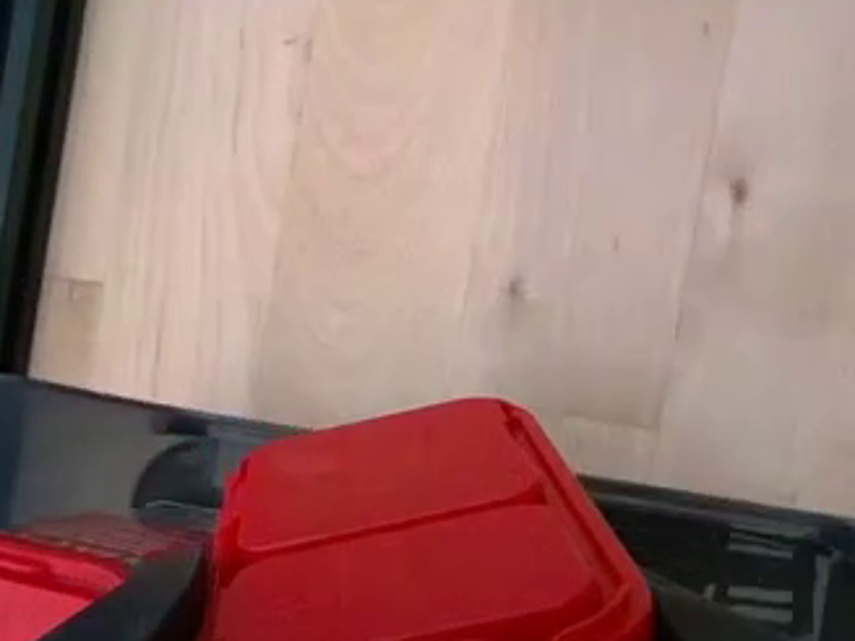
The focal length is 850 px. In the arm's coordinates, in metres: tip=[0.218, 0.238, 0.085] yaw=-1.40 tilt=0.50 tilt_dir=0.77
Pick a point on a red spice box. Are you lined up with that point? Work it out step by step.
Red spice box: pixel (410, 605)
Spot straight below the gripper: (397, 591)
Offset right in the image ≈ 0.006 m
Offset up in the image ≈ 0.002 m
Image right, in the arm's axes = (cos(yaw), sin(yaw)) = (cos(-1.40), sin(-1.40)) = (0.170, -0.985)
Image up, in the arm's axes = (-sin(yaw), cos(yaw)) = (0.985, 0.170)
Move = offset right × image right + offset up × image up = 0.006 × (0.170, -0.985) + 0.002 × (0.985, 0.170) = (0.003, -0.006) m
New position = tip + move = (0.218, 0.238) + (0.003, -0.006) = (0.221, 0.232) m
Length of the move = √(0.003² + (-0.006)²) = 0.007 m
Lined up (within 0.02 m)? 0.007 < 0.02, so yes
